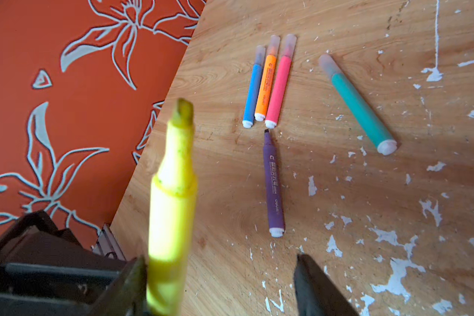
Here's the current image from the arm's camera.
(1) camera frame: the location of the pink plastic marker pen located at (285, 63) relative to the yellow plastic marker pen located at (173, 190), as left/right, up/down, forward/back distances?
Solution: 0.103 m right, 0.098 m up, 0.272 m forward
(2) Say the purple pen located at (275, 210) slides left. Does it end up farther from the gripper?
Solution: No
(3) Which side should the gripper move toward to decrease its distance from the blue plastic marker pen located at (252, 96)?
Solution: Right
(4) In image coordinates, must the pink plastic marker pen located at (285, 63) move up or down to reach the purple pen located at (275, 210)?
Solution: Down
(5) When the blue plastic marker pen located at (252, 96) is moved to the purple pen located at (275, 210), is the motion up or down in the image?
Solution: Down
(6) Is the blue plastic marker pen located at (252, 96) supposed to come closer to the camera or go farther from the camera to get to the yellow plastic marker pen located at (173, 190)?
Solution: Closer
